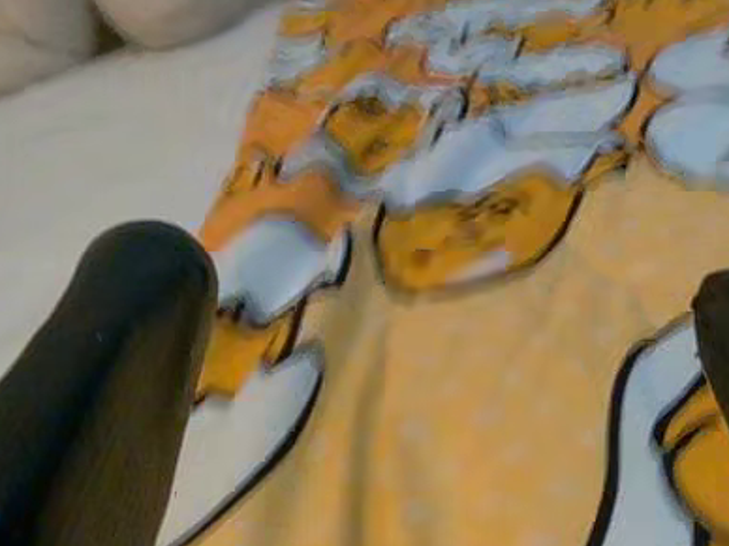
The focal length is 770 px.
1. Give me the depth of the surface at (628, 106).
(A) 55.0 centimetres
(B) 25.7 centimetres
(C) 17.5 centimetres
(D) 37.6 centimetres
A
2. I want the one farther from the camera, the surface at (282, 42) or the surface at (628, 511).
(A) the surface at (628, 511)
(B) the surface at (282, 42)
B
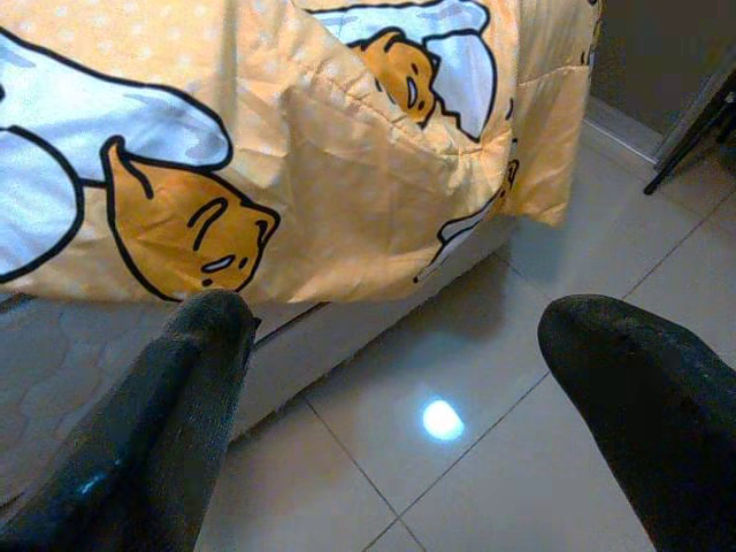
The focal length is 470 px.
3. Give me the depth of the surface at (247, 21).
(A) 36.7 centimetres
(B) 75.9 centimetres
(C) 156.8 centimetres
A
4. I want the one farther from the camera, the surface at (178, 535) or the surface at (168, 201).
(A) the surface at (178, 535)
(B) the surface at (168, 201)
B
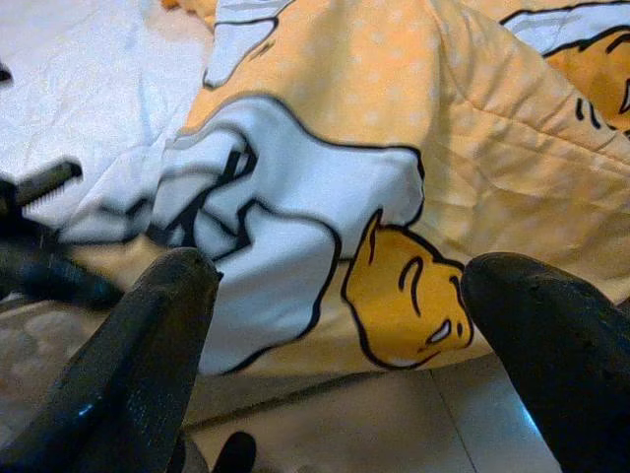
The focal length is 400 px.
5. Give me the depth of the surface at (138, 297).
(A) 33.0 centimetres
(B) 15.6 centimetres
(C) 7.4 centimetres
C
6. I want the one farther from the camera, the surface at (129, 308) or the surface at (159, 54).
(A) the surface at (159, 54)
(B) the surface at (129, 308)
A
